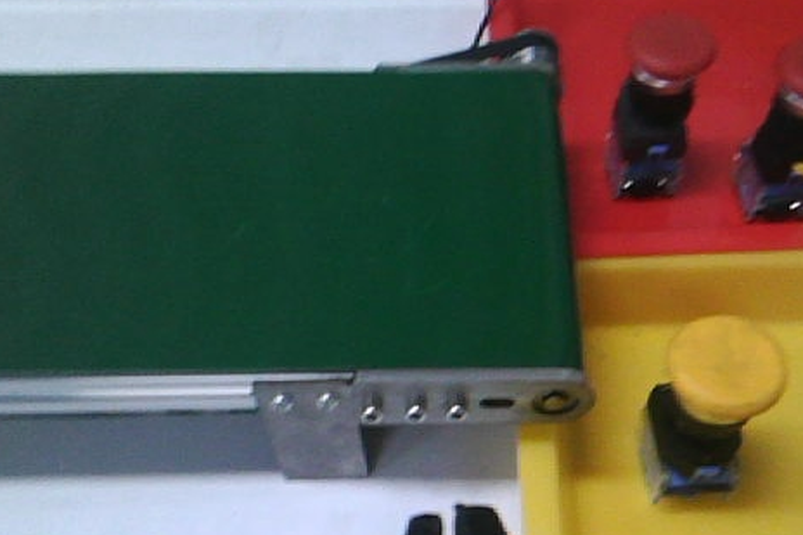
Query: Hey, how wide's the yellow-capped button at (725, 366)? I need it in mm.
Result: ~38 mm
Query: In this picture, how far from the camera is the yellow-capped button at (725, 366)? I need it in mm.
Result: ~273 mm
